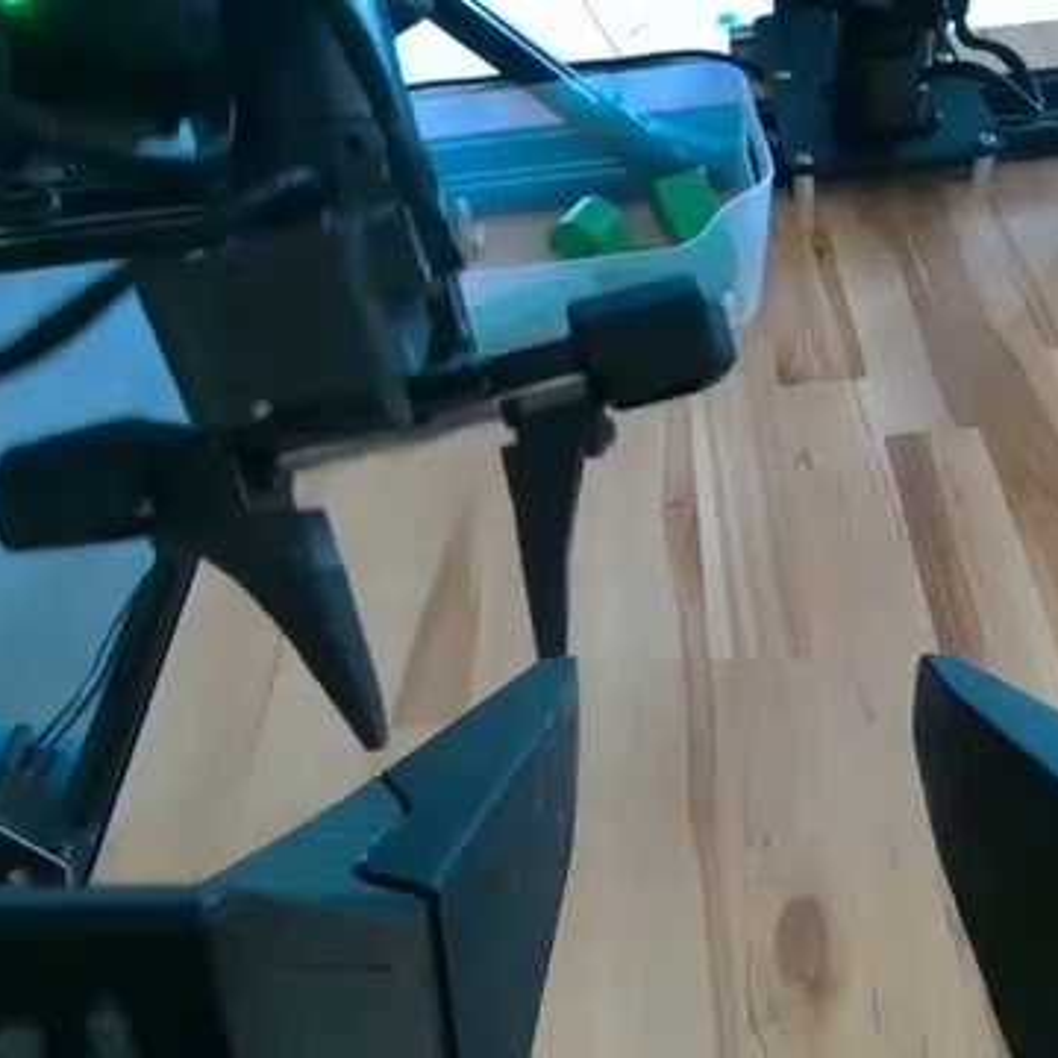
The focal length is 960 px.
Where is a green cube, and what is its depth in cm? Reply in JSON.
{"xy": [586, 233], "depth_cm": 53.4}
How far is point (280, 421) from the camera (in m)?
0.216
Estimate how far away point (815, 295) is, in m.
0.512
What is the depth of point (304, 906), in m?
0.042
